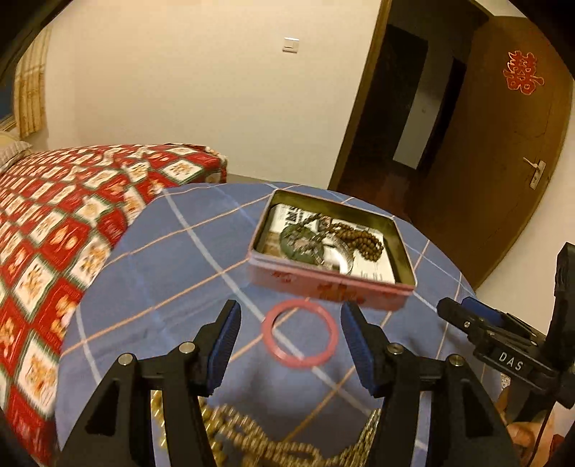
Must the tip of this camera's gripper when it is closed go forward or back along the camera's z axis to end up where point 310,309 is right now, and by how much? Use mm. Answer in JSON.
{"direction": "forward", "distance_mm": 102}

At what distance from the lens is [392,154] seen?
2.674 m

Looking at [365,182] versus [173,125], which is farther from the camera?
[365,182]

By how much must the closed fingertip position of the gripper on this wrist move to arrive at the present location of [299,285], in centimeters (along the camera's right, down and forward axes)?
(1.1, 0.5, 10.2)

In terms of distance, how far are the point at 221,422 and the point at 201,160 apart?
1.725ft

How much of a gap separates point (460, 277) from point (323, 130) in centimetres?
118.5

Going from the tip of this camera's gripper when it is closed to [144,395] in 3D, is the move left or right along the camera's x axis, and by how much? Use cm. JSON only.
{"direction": "left", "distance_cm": 5.3}

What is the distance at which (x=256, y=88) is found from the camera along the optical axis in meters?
1.047

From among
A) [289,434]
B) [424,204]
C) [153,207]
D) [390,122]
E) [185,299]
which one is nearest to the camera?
[289,434]

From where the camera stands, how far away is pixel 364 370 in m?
0.074

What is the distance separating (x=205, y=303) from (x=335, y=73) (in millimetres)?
1327

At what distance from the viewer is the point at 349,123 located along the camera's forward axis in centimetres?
115.6

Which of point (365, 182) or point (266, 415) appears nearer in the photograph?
point (266, 415)

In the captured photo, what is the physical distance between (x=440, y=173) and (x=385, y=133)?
1.524 m

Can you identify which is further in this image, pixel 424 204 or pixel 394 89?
pixel 394 89

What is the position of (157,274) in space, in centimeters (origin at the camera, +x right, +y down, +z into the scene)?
(-15.0, 3.1, 21.8)

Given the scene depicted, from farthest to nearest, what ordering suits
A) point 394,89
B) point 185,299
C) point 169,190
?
point 394,89 > point 169,190 > point 185,299

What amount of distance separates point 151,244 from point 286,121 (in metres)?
1.218

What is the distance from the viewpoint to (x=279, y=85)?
1029 millimetres

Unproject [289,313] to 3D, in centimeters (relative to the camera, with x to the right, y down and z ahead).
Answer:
(0.0, 7.0, 22.7)

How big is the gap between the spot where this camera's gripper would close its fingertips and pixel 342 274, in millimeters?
103

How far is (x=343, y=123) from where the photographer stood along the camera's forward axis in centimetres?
115.7

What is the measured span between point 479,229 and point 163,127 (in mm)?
2101

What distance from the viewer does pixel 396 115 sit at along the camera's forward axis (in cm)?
228.4

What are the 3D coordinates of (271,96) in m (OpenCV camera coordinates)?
(-0.107, -0.889, 1.078)

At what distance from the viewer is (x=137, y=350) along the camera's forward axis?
15.3 centimetres

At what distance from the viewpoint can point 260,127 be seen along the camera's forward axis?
1217mm
